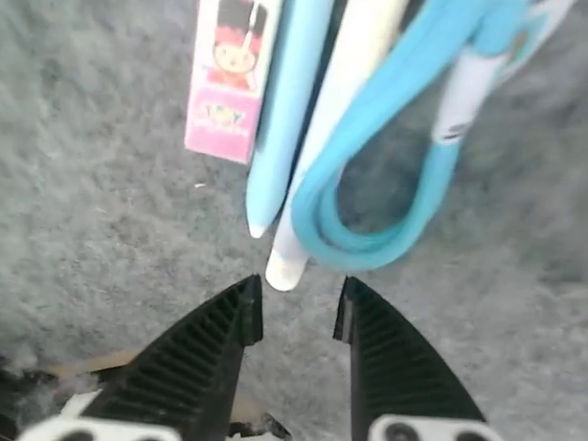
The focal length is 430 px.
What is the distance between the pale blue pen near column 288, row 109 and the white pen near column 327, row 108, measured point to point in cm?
1.0 centimeters
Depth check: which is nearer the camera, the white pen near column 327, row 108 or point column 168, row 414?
point column 168, row 414
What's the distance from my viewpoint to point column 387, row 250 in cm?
13.3 centimeters
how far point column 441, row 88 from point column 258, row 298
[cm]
7.6 centimeters
